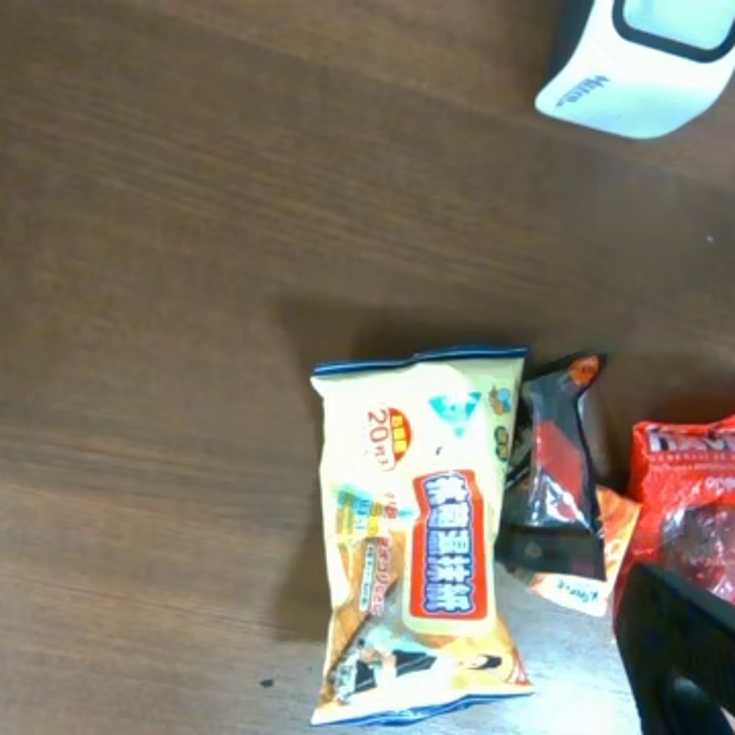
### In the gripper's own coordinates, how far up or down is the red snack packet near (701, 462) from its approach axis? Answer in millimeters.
155 millimeters down.

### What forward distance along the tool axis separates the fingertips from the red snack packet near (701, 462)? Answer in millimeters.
265 millimeters.

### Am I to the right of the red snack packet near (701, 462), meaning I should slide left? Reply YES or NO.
NO

